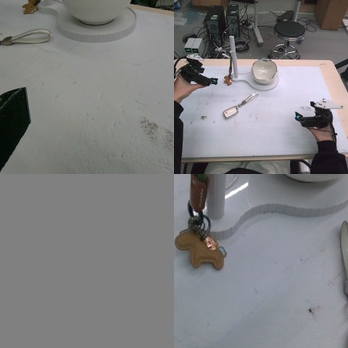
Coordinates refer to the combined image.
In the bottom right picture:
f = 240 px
Is the spot at x=182, y=193 further back in the scene than the charm @ x=201, y=248?
a. Yes b. No
Answer: a. Yes
Judging from the image, how far is the spot at x=294, y=208 from the charm @ x=201, y=248?
a. 124 mm b. 60 mm c. 254 mm d. 522 mm
Answer: a. 124 mm
Which of the two, the spot at x=324, y=278 or the spot at x=222, y=344, is further from the camera?
a. the spot at x=222, y=344 b. the spot at x=324, y=278
Answer: b. the spot at x=324, y=278
Please tell me the depth of the spot at x=225, y=268 as seen from the camera.
a. 256 mm b. 137 mm c. 478 mm
Answer: a. 256 mm
